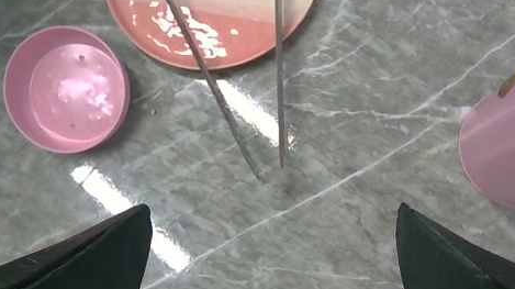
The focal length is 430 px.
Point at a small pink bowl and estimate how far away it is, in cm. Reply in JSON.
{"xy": [66, 82], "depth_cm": 40.4}
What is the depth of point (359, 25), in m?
0.402
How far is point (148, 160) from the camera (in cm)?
40.0
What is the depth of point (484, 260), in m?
0.096
